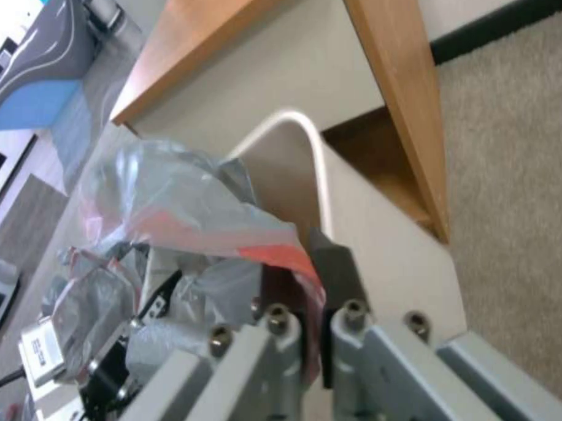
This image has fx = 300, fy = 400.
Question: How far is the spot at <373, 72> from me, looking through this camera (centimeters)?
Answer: 33.7 cm

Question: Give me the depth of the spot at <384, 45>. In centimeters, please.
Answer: 34.1 cm

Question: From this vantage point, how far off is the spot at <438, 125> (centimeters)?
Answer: 59.4 cm

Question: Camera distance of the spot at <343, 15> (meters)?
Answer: 0.307 m

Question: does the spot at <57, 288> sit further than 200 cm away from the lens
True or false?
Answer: false

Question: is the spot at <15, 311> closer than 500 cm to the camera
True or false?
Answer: true

